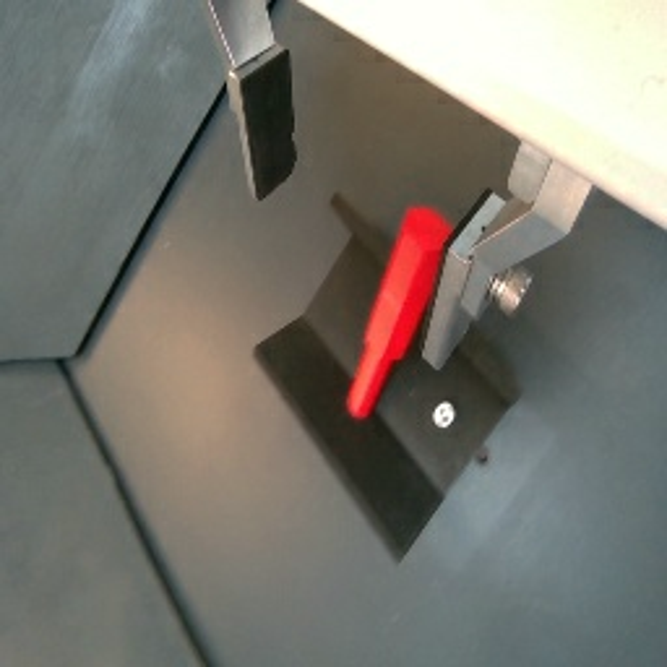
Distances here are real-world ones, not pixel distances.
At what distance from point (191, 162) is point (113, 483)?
199mm

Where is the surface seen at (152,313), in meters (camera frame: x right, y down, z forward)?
(-0.139, -0.012, 0.324)

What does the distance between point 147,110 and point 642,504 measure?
36.2cm

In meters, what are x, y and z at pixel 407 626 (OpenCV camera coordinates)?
(0.046, 0.125, 0.230)

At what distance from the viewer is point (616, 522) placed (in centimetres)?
19.9

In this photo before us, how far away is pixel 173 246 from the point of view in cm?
32.3

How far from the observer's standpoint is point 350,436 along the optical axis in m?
0.227

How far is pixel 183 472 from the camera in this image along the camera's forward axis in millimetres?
298

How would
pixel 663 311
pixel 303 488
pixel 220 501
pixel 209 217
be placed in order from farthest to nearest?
pixel 209 217 > pixel 220 501 > pixel 303 488 > pixel 663 311

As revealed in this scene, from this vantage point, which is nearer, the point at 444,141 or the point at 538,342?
the point at 538,342

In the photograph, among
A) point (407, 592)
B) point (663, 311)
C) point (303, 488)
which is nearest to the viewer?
point (663, 311)

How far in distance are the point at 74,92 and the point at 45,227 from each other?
0.080 metres

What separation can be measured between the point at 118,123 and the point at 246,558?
25.6 centimetres

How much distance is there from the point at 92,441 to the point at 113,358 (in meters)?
0.053

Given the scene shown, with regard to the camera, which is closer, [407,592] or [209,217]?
[407,592]

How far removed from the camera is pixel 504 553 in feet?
0.707

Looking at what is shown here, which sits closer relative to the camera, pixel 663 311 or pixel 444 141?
pixel 663 311

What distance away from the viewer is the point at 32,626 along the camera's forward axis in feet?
0.853

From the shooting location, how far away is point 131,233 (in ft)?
1.070

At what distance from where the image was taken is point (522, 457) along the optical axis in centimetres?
21.7

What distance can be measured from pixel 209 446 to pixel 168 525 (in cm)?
5.6

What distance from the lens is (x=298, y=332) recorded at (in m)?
0.258

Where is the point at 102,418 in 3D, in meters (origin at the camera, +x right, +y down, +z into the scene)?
(-0.184, 0.053, 0.334)
